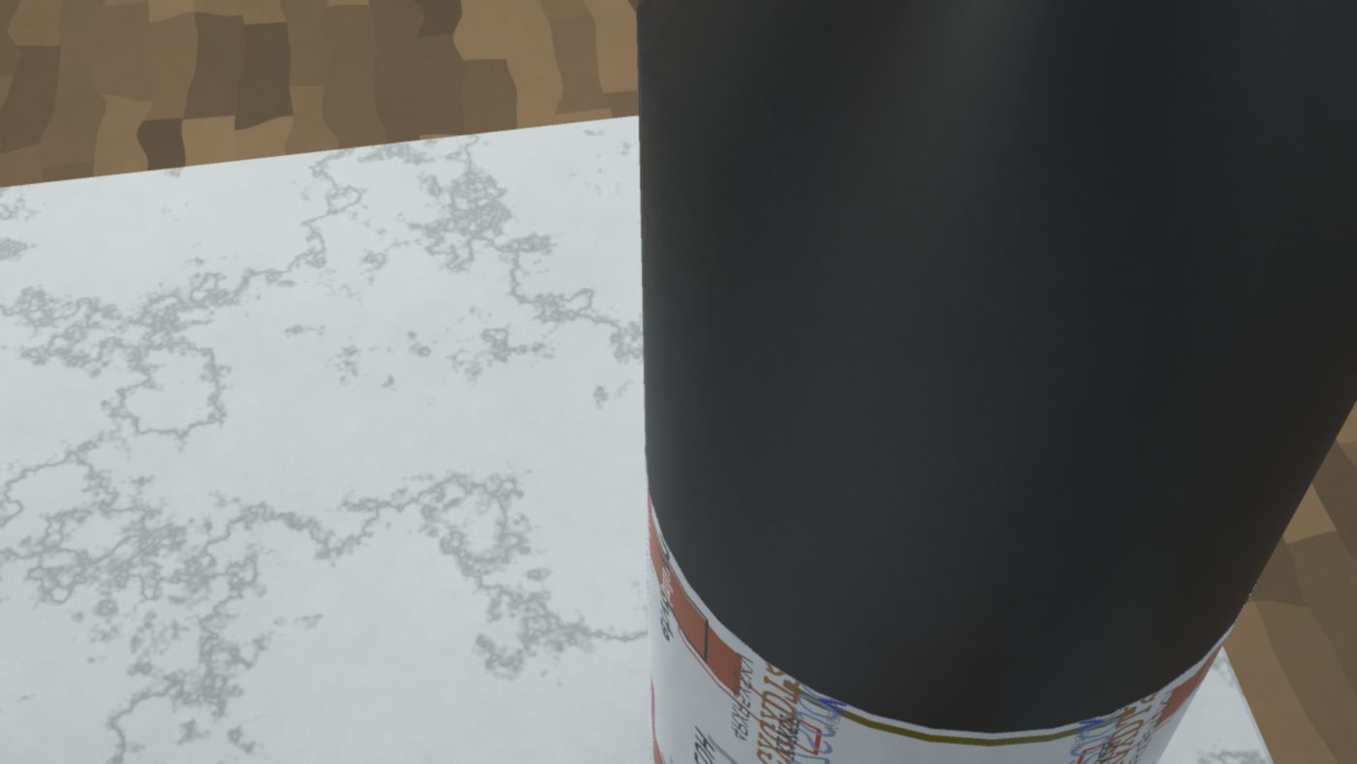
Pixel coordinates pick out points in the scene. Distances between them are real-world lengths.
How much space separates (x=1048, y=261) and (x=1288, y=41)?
0.085ft

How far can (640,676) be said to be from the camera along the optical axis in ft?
1.238

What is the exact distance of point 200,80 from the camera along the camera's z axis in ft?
4.849

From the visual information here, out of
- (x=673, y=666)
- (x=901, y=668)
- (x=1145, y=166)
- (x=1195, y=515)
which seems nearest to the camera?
(x=1145, y=166)

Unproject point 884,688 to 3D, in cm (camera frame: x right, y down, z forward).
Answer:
(2.5, 3.8, 19.6)

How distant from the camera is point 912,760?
0.682 feet

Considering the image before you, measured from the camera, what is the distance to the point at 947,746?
20.3cm

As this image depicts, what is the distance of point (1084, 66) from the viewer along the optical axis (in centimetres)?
13.0

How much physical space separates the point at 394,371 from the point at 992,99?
319 millimetres

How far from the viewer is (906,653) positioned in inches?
7.40

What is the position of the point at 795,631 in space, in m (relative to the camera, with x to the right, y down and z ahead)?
(0.014, 0.031, 0.196)

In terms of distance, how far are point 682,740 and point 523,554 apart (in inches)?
6.00

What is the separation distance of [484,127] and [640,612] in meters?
1.103

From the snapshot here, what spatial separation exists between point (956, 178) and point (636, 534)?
0.273 metres

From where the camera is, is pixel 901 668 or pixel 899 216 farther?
pixel 901 668

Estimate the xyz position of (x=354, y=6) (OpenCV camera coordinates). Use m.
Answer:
(-0.314, -0.364, 1.546)

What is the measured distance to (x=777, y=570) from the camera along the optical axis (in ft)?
0.618

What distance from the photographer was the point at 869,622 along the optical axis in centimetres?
18.6

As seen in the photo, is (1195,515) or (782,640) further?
(782,640)

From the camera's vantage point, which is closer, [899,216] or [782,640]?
[899,216]

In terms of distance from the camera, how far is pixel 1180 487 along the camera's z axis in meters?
0.160

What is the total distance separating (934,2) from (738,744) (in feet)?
0.424

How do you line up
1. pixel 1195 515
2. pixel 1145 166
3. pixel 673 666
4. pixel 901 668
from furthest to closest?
pixel 673 666 > pixel 901 668 > pixel 1195 515 > pixel 1145 166
